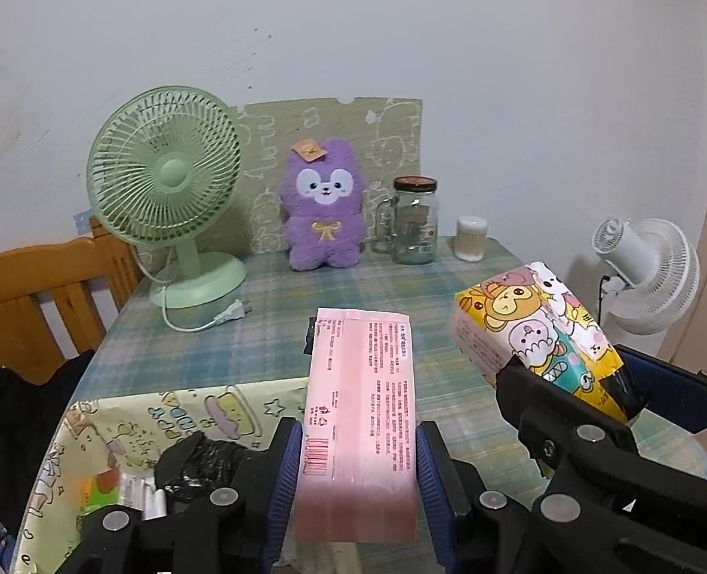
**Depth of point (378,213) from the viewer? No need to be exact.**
I'd say 71cm.

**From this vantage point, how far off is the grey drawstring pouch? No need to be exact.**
I can't find the grey drawstring pouch in this picture.

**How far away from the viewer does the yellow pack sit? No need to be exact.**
Estimated at 11cm.

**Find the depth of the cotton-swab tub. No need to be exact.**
It's roughly 63cm from the lens.

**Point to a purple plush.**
(323,206)

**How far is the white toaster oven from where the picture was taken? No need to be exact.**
I can't answer that: there isn't a white toaster oven in the photo.

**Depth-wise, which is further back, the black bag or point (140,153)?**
Point (140,153) sits farther back.

